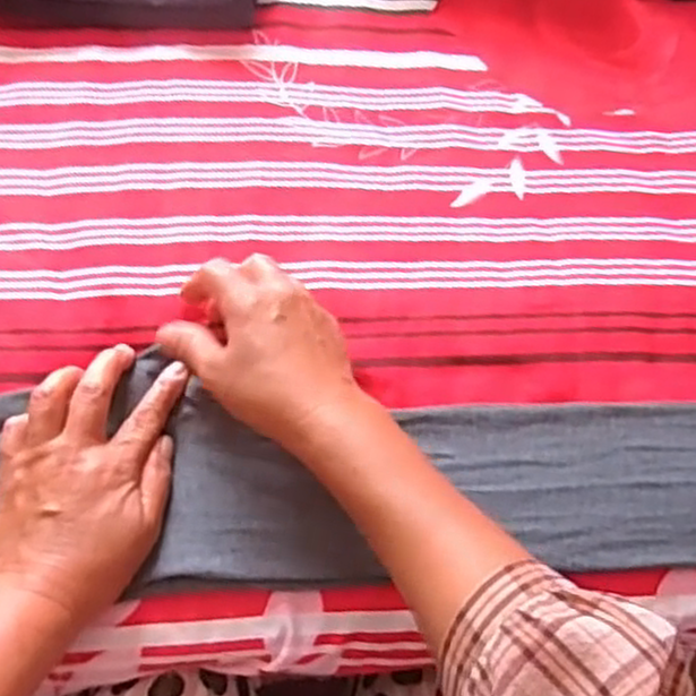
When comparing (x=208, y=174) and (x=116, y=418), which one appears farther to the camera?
(x=208, y=174)

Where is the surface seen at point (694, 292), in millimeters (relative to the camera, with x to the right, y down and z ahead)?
(235, -36, 579)

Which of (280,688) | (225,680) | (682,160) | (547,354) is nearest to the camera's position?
(225,680)

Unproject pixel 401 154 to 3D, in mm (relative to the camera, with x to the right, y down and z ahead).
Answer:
(39, -139, 627)

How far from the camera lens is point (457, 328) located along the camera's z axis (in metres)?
0.56

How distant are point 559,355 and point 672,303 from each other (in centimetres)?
8.7

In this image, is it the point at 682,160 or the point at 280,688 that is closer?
the point at 682,160

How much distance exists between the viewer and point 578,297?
567mm

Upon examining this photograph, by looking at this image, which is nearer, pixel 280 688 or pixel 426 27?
pixel 426 27

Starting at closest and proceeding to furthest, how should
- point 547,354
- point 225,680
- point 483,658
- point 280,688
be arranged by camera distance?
1. point 483,658
2. point 225,680
3. point 547,354
4. point 280,688

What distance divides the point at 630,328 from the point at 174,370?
0.30 meters

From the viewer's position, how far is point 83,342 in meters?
0.55

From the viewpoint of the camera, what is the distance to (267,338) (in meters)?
0.46

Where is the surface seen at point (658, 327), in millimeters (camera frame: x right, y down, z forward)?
(208, -13, 572)

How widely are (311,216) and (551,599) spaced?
12.57 inches

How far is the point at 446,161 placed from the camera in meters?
0.63

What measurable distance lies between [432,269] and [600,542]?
0.21 m

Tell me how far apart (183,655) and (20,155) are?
35.7cm

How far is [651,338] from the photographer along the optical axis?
569 mm

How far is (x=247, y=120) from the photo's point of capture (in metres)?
0.63

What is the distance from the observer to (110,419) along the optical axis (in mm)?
514

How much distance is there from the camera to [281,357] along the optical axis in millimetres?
458

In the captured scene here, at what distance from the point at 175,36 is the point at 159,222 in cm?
17.2
